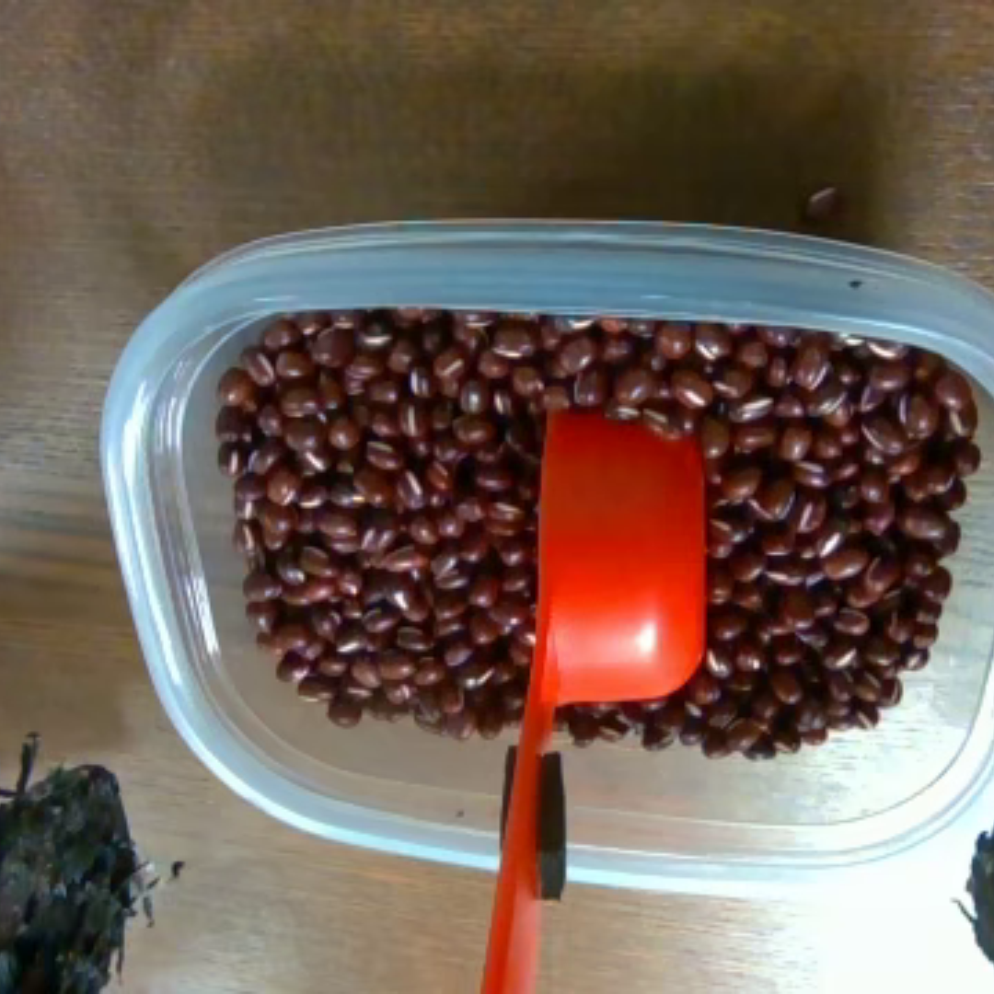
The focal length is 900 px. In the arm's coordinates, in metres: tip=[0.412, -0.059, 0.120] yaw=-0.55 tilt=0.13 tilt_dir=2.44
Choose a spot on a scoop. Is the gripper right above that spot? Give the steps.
Scoop: pixel (619, 495)
Spot straight below the gripper: (616, 558)
Gap right in the image: about -0.001 m
Gap up in the image: about 0.009 m
Image right, in the arm's axes = (cos(yaw), sin(yaw)) = (cos(-0.55), sin(-0.55)) = (0.853, -0.523)
Image up, in the arm's axes = (-sin(yaw), cos(yaw)) = (0.523, 0.853)
Move = gap right * image right + gap up * image up = -0.001 * (0.853, -0.523) + 0.009 * (0.523, 0.853) = (0.004, 0.008) m
Goal = tip + move = (0.412, -0.059) + (0.004, 0.008) = (0.416, -0.051) m
Length of the move = sqrt(0.004^2 + 0.008^2) = 0.009 m
Lined up (within 0.02 m)? 0.009 < 0.02, so yes
